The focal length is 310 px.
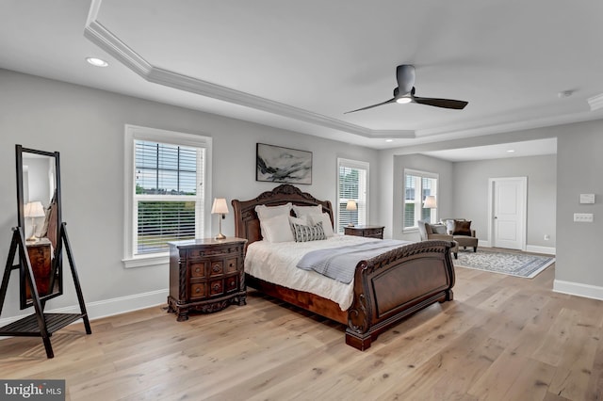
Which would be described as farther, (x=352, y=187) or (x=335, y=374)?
(x=352, y=187)

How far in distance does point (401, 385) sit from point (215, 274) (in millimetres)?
2226

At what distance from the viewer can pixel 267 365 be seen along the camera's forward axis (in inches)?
96.6

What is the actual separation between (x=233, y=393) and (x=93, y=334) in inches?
68.7

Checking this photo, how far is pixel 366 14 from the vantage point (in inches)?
85.3

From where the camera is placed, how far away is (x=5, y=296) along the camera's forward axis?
8.89 feet

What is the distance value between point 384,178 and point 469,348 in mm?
4390

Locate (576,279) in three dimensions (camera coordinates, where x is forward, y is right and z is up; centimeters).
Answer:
(443, 392, -112)

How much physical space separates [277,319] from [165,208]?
1956 mm

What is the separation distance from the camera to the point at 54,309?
3.15 metres

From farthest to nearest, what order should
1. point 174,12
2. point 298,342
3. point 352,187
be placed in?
point 352,187
point 298,342
point 174,12

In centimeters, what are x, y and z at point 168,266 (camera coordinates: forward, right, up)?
(389, -167, -83)

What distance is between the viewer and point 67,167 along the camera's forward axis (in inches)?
125

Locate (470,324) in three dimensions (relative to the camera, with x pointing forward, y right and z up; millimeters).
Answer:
(3314, 1808, -1324)

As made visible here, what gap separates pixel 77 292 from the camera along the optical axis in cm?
291

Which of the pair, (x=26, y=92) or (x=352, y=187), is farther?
(x=352, y=187)

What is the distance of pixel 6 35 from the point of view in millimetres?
2287

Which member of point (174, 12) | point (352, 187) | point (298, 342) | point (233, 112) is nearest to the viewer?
point (174, 12)

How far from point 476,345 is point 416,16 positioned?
2.80 meters

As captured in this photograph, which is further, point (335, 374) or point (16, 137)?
point (16, 137)

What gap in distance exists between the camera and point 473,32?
235cm

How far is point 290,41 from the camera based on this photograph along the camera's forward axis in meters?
2.56

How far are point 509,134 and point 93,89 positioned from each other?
591cm
